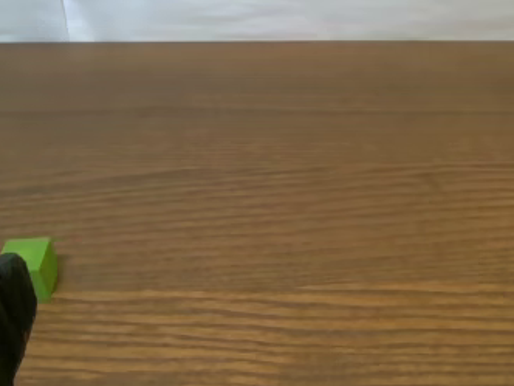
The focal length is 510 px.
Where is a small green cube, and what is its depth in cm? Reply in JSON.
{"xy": [34, 248], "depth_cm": 30.2}
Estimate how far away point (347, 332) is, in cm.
28.5
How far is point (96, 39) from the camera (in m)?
0.624
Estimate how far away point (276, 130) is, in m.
0.459
